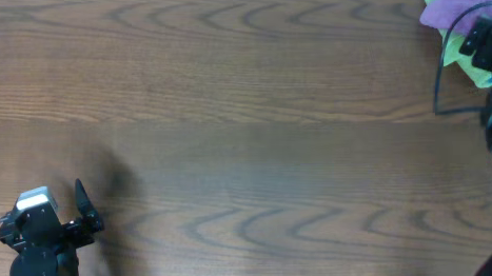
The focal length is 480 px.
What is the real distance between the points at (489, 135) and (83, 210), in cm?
57.0
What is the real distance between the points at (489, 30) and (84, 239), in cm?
67.9
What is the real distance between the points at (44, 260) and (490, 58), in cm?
69.3
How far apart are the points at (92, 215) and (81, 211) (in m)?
0.017
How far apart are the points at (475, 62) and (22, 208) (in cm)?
74.0
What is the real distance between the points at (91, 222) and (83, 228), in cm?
3.2
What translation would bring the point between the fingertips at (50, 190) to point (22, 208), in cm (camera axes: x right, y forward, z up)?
-3.9, -1.1, -2.7
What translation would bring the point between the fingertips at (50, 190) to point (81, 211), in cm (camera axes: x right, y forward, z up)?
6.8, -5.4, -2.7
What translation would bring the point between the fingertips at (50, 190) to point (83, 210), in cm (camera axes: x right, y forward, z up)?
7.1, -5.5, -2.5
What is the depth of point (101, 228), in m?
0.753
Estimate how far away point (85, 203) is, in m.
0.708
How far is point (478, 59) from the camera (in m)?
0.735
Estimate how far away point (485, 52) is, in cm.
72.4
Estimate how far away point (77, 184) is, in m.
0.755
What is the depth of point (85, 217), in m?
0.719
